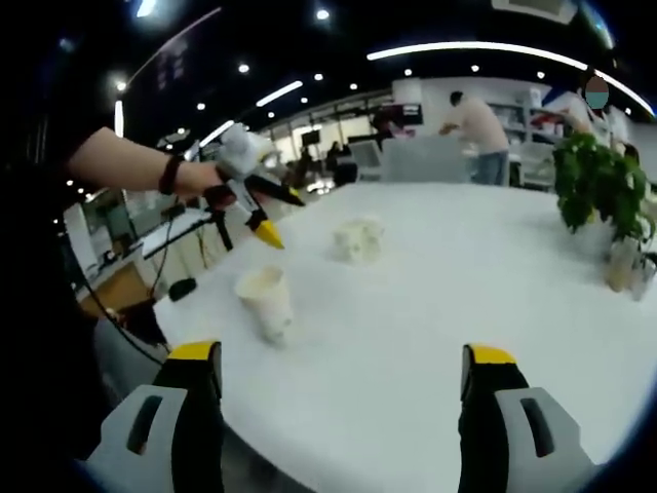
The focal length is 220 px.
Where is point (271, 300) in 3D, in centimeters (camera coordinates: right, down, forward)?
(-8.5, 6.3, 25.9)

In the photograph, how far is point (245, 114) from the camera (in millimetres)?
4572

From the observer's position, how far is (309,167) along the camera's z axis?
5.544m

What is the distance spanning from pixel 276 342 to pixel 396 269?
0.265 meters

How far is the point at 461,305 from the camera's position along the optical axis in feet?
0.988

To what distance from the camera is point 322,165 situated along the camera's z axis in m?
5.469

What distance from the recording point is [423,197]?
0.824 m

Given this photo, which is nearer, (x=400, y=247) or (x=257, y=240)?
(x=400, y=247)

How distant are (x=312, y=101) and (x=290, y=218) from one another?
18.677 ft

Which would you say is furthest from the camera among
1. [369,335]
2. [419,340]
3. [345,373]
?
[369,335]

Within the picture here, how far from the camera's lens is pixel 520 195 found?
69.5 cm

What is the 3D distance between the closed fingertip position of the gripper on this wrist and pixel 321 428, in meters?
0.152

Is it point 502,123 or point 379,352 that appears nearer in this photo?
point 379,352

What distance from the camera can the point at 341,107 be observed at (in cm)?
493.9

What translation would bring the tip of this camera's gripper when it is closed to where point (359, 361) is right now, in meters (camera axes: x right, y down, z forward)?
(0.015, 0.089, 0.130)

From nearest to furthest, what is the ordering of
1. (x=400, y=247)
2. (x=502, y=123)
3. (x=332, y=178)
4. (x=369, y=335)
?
(x=369, y=335) < (x=400, y=247) < (x=502, y=123) < (x=332, y=178)

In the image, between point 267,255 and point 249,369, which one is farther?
point 267,255

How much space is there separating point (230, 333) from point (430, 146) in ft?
3.896

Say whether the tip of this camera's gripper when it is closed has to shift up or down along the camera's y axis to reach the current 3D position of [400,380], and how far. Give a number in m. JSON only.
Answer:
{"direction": "down", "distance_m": 0.100}

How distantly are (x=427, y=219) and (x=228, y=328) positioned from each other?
59.9 centimetres

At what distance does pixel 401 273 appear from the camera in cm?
41.1

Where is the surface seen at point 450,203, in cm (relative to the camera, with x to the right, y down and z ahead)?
(40.6, -17.0, 71.4)

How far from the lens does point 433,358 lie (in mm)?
234

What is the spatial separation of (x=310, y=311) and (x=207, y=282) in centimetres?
35.4

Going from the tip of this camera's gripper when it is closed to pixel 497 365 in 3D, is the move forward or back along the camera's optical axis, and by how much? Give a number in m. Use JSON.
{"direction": "back", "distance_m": 0.059}

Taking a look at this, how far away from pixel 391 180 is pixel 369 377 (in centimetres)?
112.3

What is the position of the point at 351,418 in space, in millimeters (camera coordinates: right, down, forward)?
(13, 184, 186)
